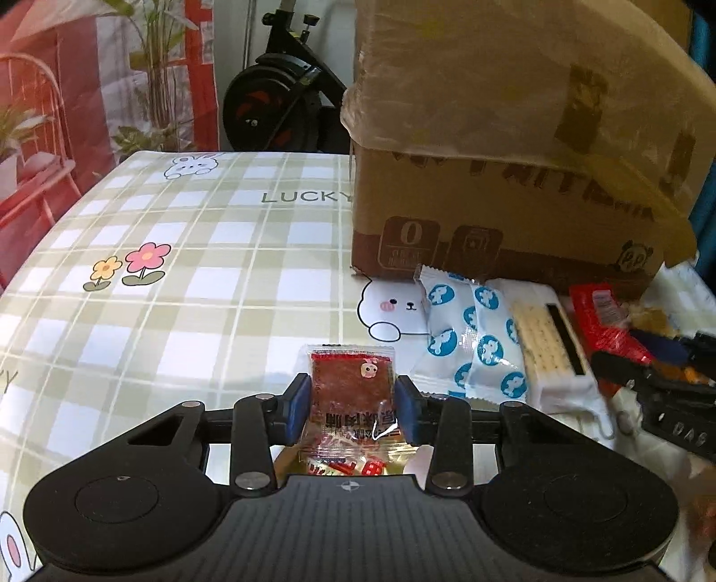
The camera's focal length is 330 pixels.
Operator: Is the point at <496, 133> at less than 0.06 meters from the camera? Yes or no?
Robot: no
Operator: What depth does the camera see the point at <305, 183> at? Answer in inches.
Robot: 13
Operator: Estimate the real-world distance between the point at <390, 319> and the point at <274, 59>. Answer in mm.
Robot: 1150
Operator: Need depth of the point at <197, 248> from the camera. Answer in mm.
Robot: 243
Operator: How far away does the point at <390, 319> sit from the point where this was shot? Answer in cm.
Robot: 21
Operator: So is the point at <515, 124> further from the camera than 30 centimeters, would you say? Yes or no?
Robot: no
